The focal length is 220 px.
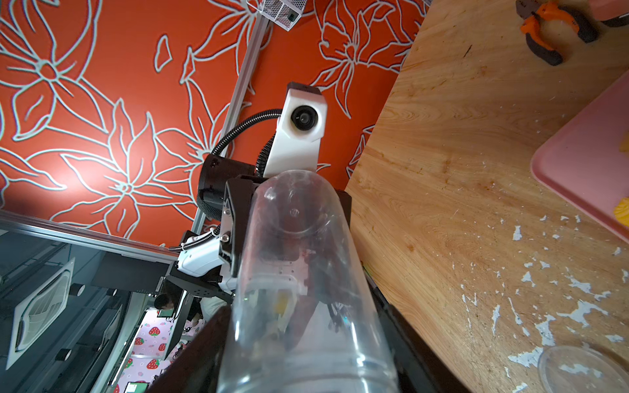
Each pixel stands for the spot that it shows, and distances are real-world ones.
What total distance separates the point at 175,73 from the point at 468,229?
74.6 cm

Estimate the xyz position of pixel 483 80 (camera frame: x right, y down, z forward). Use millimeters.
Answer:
(335, -198, 419)

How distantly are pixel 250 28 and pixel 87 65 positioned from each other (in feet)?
1.337

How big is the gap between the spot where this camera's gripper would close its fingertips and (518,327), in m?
0.334

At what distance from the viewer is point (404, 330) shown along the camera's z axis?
0.077 metres

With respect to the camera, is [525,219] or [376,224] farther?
[376,224]

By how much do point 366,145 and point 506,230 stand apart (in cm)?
46.3

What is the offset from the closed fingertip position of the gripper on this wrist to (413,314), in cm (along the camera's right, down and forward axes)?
(19.3, 15.8, 30.6)

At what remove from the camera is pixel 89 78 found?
546mm

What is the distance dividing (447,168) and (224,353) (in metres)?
0.476

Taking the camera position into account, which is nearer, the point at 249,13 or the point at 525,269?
the point at 525,269

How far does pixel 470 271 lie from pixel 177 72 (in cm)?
76.7

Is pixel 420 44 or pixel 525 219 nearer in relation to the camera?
pixel 525 219

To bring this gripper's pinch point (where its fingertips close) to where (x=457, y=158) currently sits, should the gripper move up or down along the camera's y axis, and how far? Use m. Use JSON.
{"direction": "up", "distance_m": 0.109}

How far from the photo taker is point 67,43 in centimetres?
51.6

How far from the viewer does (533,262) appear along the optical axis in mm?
279

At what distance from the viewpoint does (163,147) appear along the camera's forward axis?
2.089ft

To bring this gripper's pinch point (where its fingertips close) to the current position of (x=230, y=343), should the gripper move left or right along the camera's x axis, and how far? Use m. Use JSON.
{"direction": "left", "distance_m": 0.026}

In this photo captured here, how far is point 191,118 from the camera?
62.9cm

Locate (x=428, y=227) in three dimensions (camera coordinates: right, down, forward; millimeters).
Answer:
(235, 65, 430)

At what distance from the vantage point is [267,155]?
21.9 centimetres

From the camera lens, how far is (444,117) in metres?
0.474

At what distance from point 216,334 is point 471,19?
0.697 m

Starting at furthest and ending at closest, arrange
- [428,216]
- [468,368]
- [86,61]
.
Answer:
[86,61] > [428,216] > [468,368]

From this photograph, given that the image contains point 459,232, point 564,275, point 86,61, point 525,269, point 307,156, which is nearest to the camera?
point 307,156

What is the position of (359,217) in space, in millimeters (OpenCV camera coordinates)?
(150, 71, 645)

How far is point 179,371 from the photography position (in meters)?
0.062
